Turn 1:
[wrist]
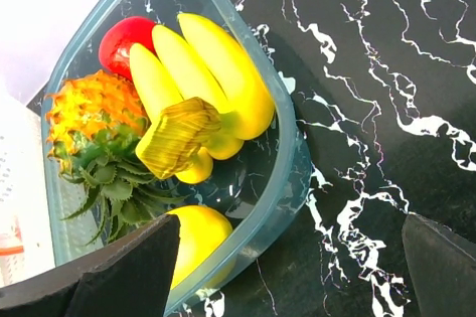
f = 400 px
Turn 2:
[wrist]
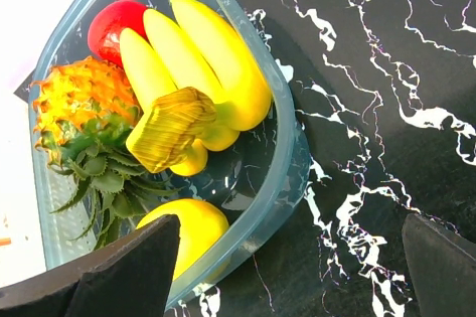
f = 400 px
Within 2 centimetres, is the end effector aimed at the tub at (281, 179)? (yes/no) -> no
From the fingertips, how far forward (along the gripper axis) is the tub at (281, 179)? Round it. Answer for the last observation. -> 6 centimetres.
